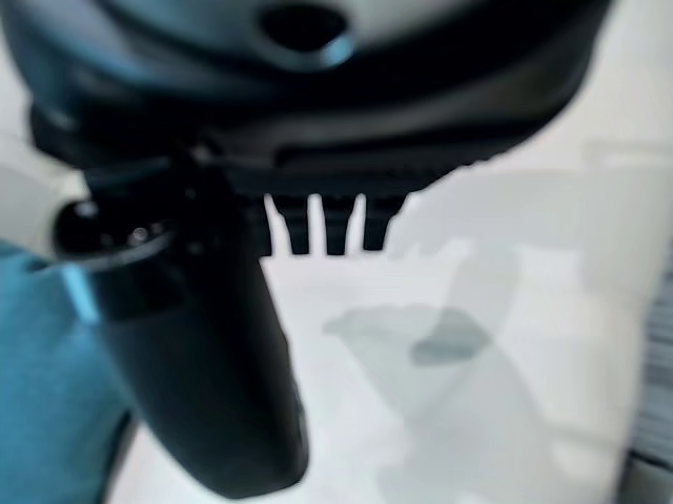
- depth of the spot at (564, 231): 0.234 m.
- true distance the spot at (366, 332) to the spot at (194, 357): 0.241 m.
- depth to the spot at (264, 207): 0.115 m.
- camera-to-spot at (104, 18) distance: 0.037 m.
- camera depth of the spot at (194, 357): 0.061 m.
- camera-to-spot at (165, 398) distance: 0.064 m.
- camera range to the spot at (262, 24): 0.040 m.
